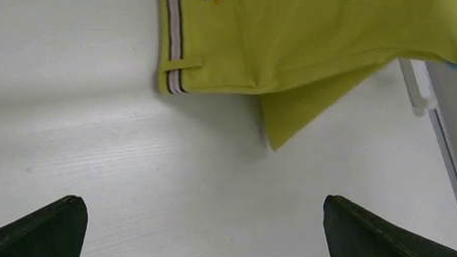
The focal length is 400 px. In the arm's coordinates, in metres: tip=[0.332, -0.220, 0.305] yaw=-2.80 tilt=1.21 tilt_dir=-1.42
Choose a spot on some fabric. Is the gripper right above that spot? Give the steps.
Fabric: pixel (285, 5)
Going straight down, the gripper lands at: (85, 248)
Offset right in the picture ≈ 0.145 m
Offset up in the picture ≈ 0.226 m
Picture right, in the arm's axes = (cos(yaw), sin(yaw)) = (cos(-2.80), sin(-2.80)) = (-0.942, -0.335)
Picture up, in the arm's axes = (-sin(yaw), cos(yaw)) = (0.335, -0.942)
Move = offset right × picture right + offset up × picture up = 0.145 × (-0.942, -0.335) + 0.226 × (0.335, -0.942) = (-0.061, -0.261) m
Target = tip + move = (0.332, -0.220) + (-0.061, -0.261) = (0.271, -0.481) m
Length of the move = √((-0.061)² + (-0.261)²) = 0.268 m
Lined up (within 0.02 m)? 0.268 ≥ 0.02, so no
